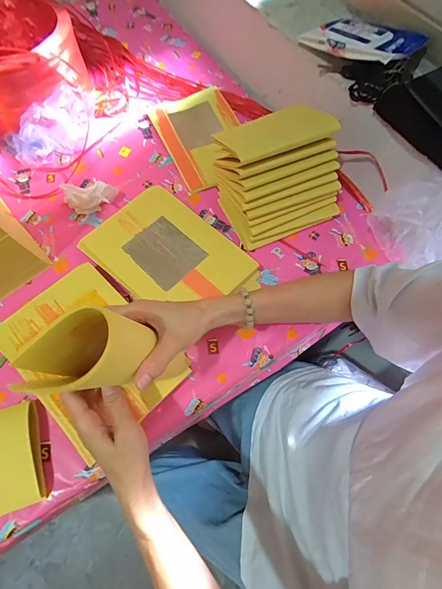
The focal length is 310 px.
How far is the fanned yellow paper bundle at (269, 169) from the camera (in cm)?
49.2
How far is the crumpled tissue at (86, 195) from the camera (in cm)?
52.7
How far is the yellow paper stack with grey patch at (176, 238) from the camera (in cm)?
48.7
